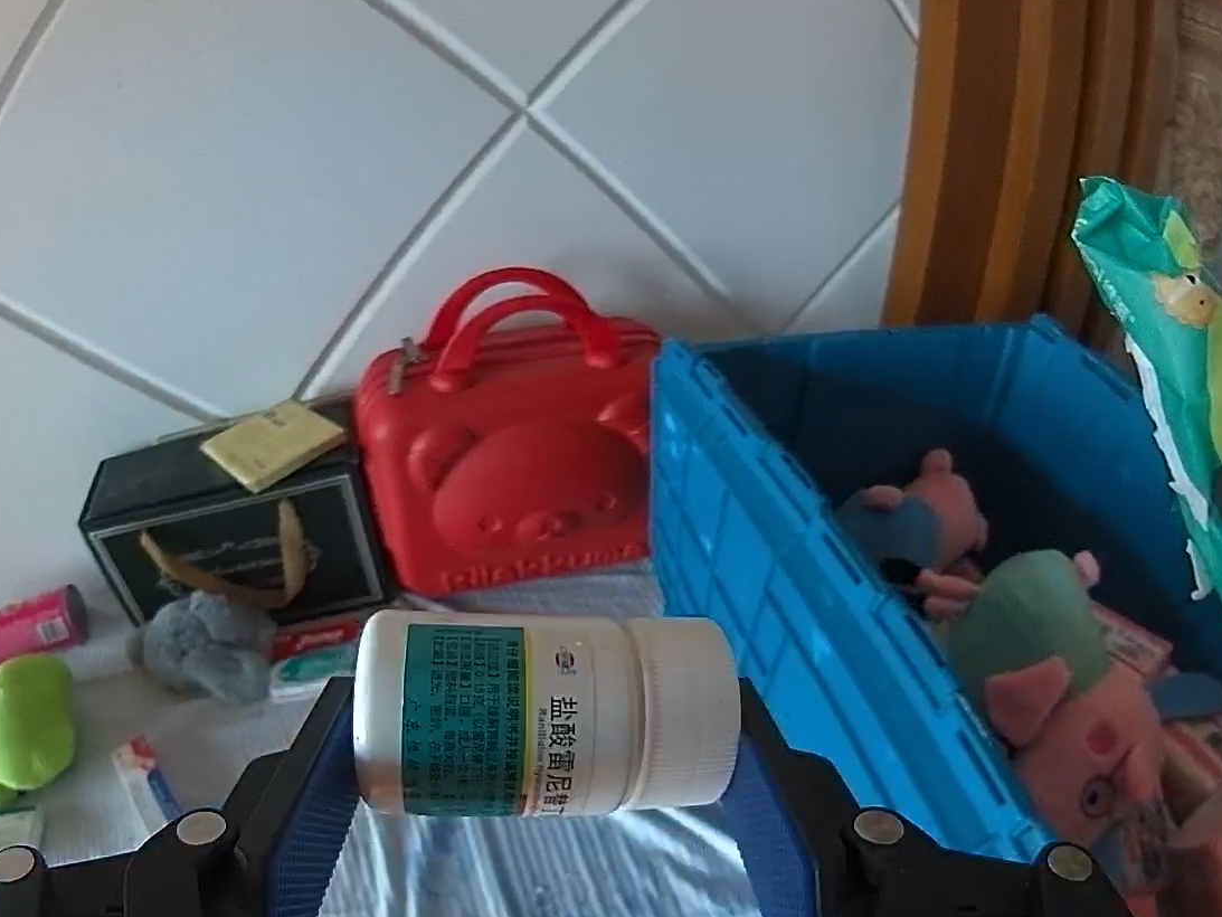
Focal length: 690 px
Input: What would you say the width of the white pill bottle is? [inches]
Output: ~1.2 inches.
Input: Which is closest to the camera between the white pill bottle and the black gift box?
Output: The white pill bottle.
